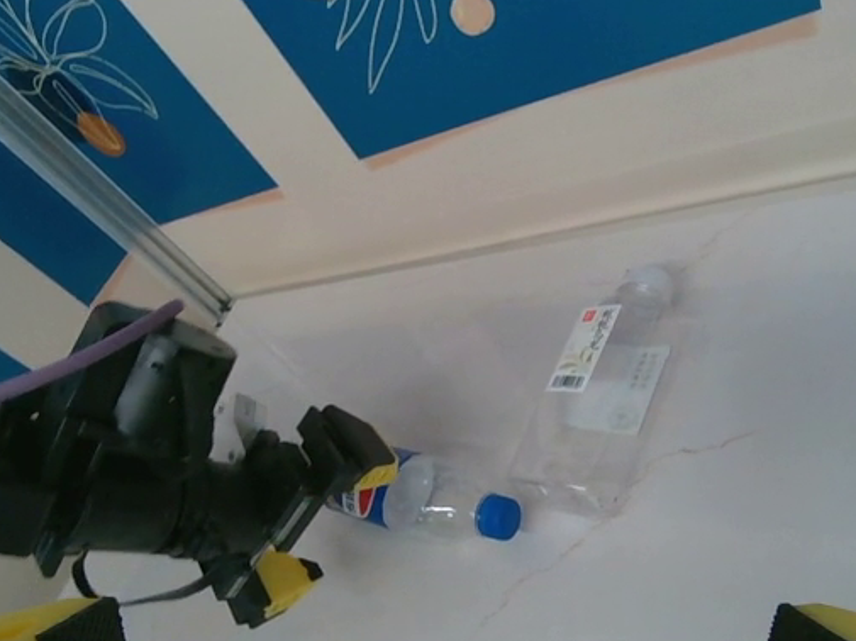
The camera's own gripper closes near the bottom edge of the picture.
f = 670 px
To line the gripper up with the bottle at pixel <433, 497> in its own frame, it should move 0.009 metres left and 0.211 metres down.
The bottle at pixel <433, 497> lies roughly 0.392 metres from the fingertips.
